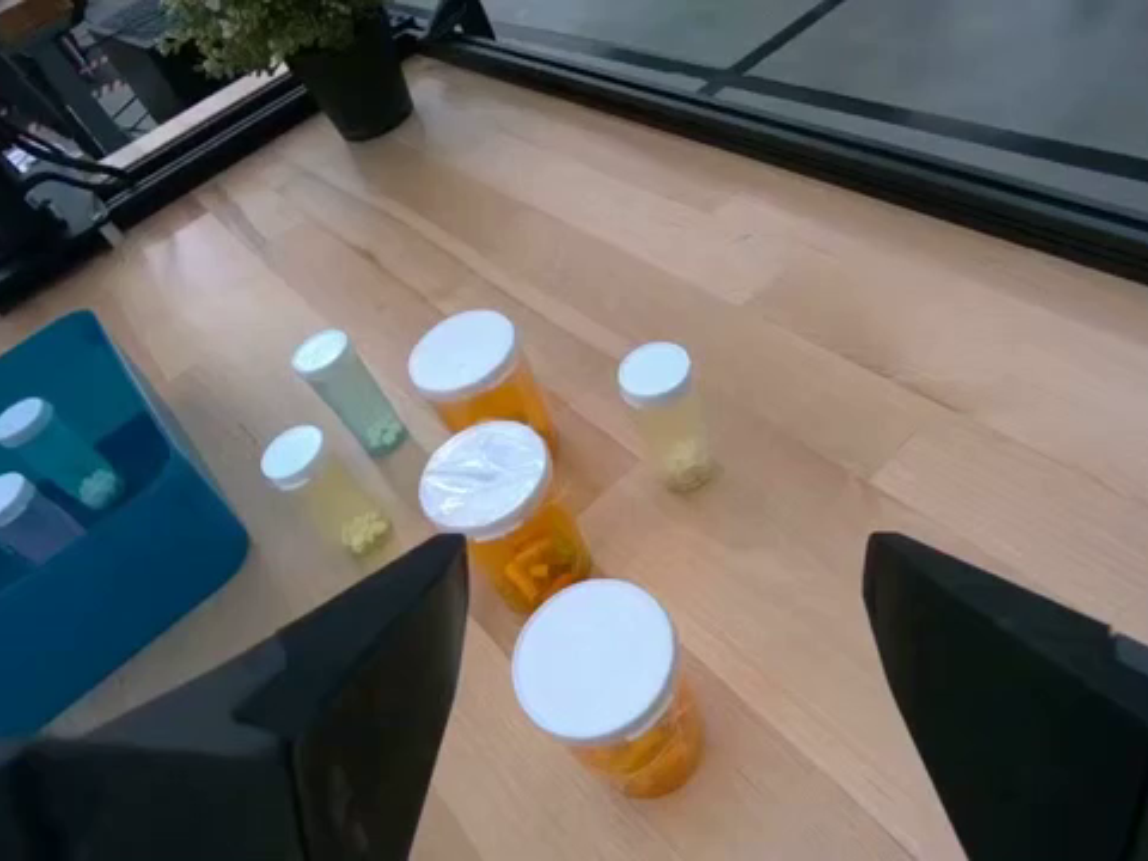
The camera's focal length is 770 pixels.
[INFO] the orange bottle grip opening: 4.4 cm
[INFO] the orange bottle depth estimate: 21.3 cm
